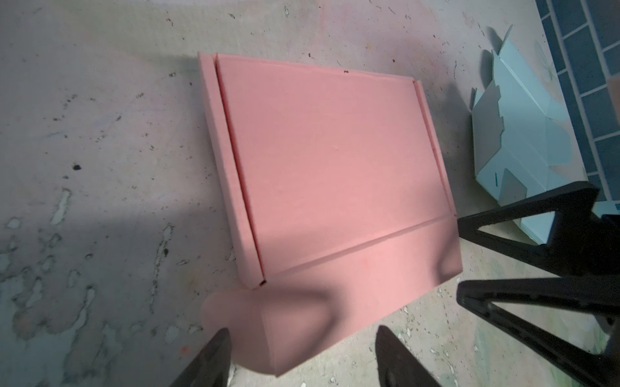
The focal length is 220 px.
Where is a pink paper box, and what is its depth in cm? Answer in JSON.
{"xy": [341, 210], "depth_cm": 12.0}
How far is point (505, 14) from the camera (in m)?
0.37
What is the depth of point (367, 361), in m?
0.16
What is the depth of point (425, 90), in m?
0.24
